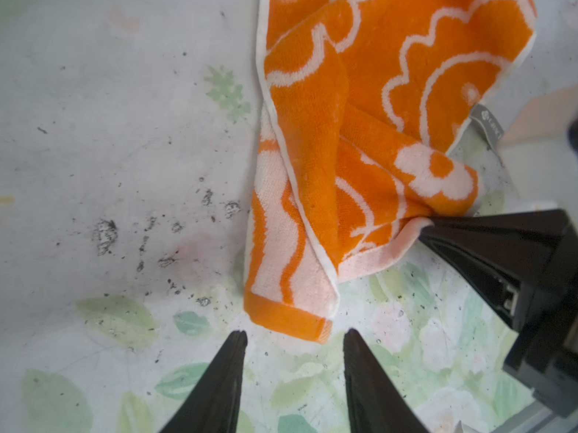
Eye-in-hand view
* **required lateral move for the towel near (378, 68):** right
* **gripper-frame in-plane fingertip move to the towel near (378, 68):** 2.5 in to the right, 3.5 in up
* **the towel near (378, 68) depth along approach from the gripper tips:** 5.7 in
